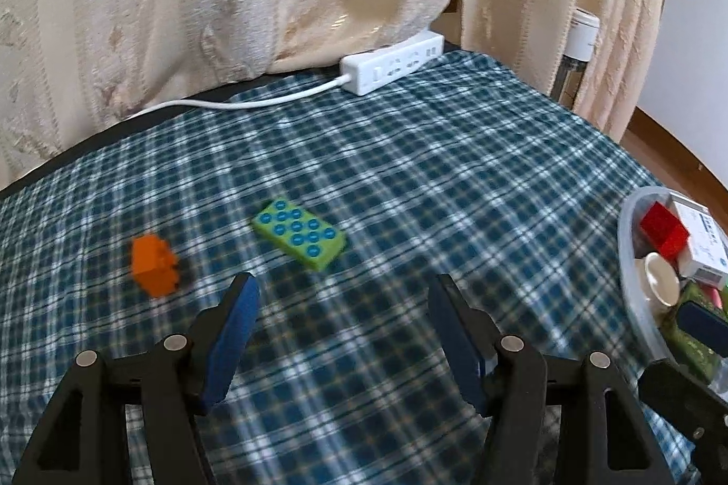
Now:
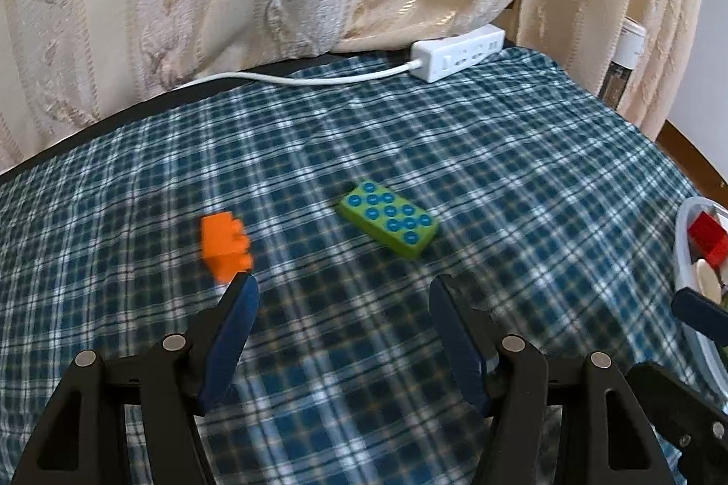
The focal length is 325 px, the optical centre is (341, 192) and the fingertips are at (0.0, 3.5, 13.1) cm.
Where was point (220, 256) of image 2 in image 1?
[143, 273]
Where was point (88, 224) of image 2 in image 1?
[51, 249]
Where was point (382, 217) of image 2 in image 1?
[288, 233]
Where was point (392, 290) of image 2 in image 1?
[298, 300]
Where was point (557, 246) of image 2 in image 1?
[476, 251]
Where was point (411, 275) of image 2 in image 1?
[316, 286]
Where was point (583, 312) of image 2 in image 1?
[504, 317]
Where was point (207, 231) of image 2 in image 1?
[136, 251]
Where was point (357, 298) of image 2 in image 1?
[265, 307]
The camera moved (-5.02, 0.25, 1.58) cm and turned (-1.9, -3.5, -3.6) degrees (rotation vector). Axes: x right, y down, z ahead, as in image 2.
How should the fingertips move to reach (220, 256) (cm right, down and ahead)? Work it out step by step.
In image 1: (143, 273)
Lens distortion: too large to triangulate
Depth by eye ≈ 17.0 cm
Right of the camera ≈ -6.8 cm
Down from the camera ≈ 3.5 cm
Offset = (right, down, depth) - fingertips = (-6.8, 3.5, 17.0) - (0.0, 3.5, 13.1) = (-6.8, 0.0, 3.9) cm
Between the fingers? no
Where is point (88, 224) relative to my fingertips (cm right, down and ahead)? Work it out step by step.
In image 1: (51, 249)
Lens distortion: too large to triangulate
Depth by eye ≈ 22.3 cm
Right of the camera ≈ -22.5 cm
Down from the camera ≈ 2.8 cm
Offset = (right, down, depth) - fingertips = (-22.5, 2.8, 22.3) - (0.0, 3.5, 13.1) = (-22.5, -0.7, 9.2) cm
Between the fingers? no
